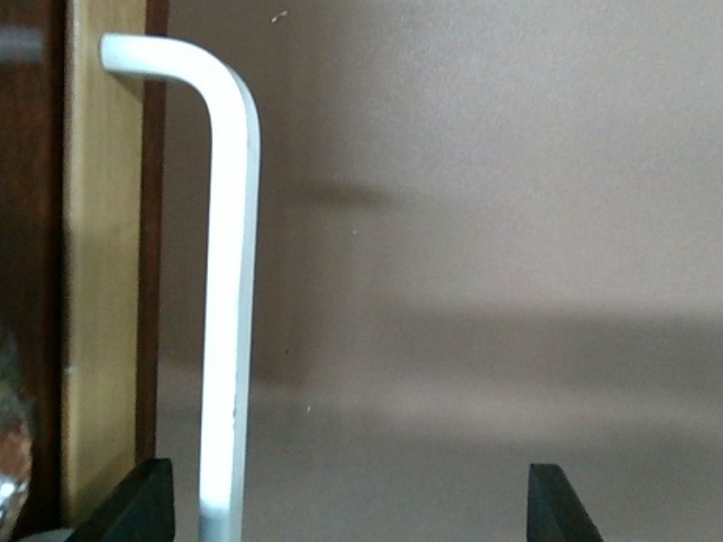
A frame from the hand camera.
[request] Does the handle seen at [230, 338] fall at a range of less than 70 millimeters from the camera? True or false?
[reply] false
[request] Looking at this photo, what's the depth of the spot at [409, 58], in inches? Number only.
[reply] 10.0
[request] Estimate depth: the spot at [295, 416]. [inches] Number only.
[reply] 11.3
